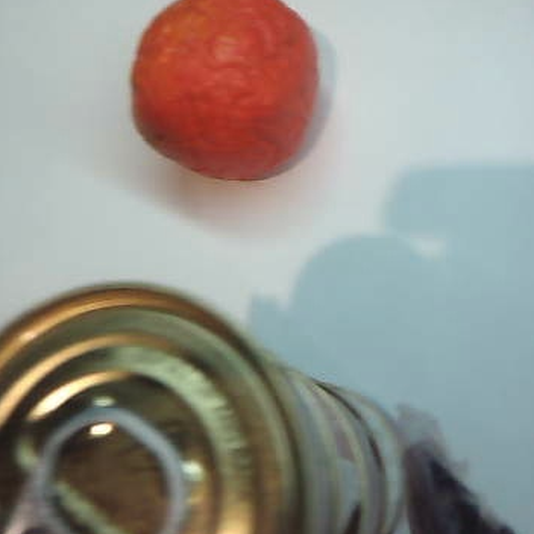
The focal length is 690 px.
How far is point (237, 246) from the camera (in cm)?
28.5
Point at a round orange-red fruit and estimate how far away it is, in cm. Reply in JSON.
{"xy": [223, 76], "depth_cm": 23.4}
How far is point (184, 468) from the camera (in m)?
0.09
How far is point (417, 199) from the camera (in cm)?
26.2
